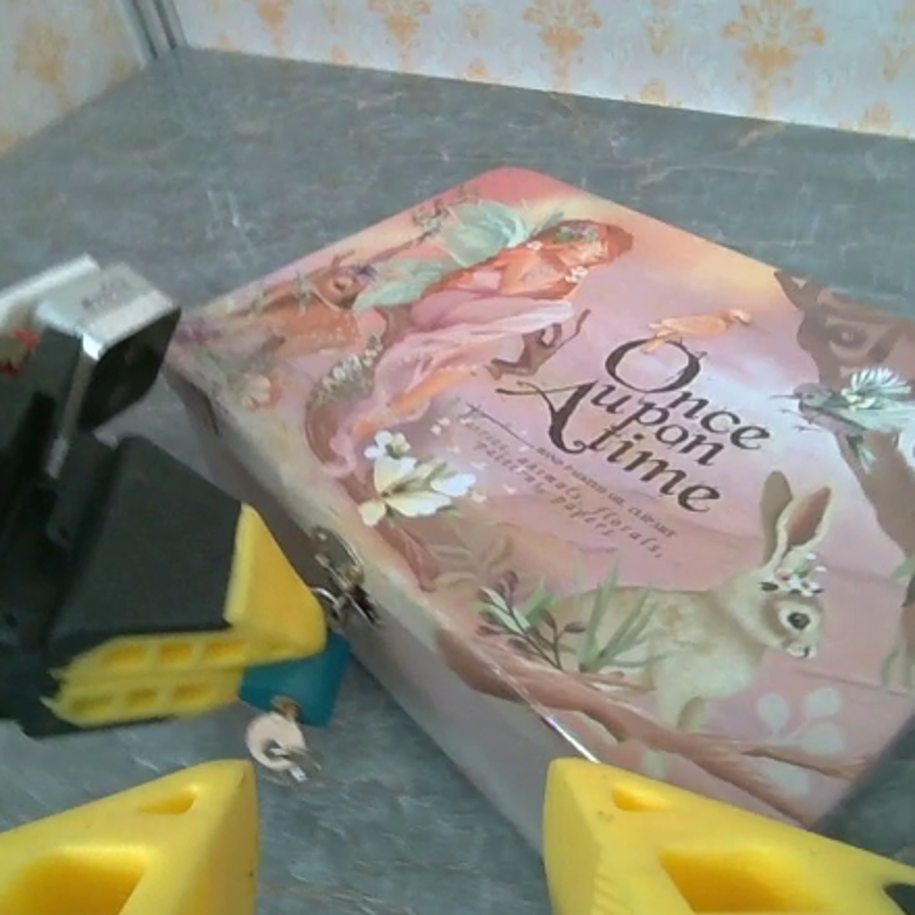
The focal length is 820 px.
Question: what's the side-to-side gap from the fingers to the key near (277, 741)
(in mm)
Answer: left 32 millimetres

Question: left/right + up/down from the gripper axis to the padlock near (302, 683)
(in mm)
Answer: left 26 millimetres, down 65 millimetres

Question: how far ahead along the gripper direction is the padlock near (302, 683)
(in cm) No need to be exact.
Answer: 10 centimetres

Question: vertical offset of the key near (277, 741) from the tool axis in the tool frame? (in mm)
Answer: down 80 millimetres

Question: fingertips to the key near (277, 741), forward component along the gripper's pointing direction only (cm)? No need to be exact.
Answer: 9 centimetres

